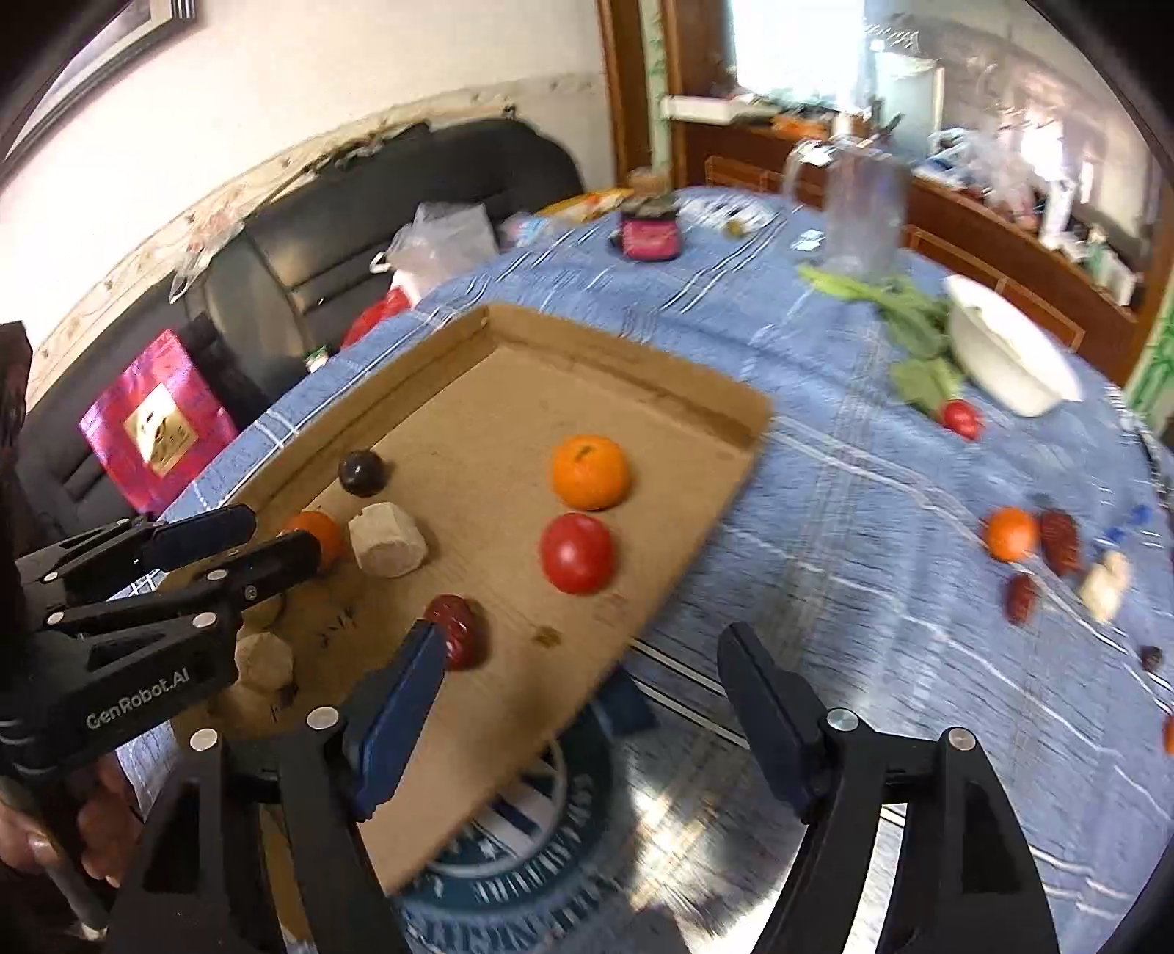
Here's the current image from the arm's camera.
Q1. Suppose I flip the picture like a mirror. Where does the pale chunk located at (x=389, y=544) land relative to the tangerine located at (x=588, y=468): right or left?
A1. Right

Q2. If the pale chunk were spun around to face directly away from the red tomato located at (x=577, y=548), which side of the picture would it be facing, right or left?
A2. Left

